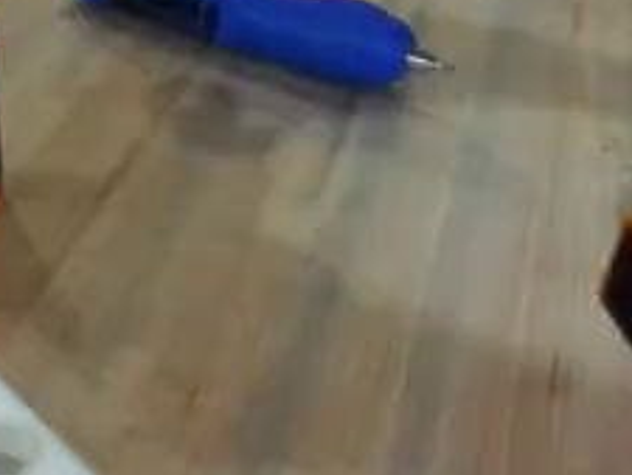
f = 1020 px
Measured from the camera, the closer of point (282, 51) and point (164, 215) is point (164, 215).
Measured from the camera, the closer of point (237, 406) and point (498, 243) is point (237, 406).
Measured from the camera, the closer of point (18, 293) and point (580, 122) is point (18, 293).
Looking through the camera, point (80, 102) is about 51.9 centimeters away.
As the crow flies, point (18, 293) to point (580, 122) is 31.6 centimeters.
